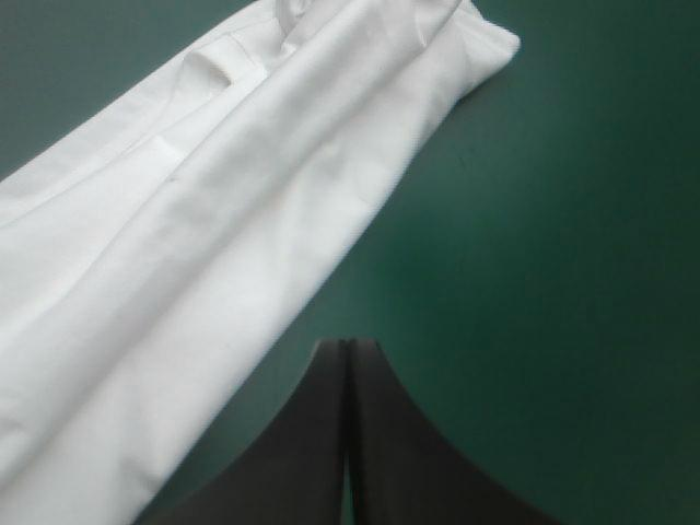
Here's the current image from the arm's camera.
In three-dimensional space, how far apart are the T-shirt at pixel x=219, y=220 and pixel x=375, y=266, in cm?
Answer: Approximately 9.0cm.
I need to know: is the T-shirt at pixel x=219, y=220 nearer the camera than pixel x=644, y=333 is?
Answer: Yes.
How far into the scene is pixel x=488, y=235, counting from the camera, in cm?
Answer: Approximately 34.0cm.
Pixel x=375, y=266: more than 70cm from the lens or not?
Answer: No.
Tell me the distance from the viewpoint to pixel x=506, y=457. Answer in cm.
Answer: Approximately 30.0cm.
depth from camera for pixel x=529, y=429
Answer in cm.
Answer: Approximately 30.9cm.
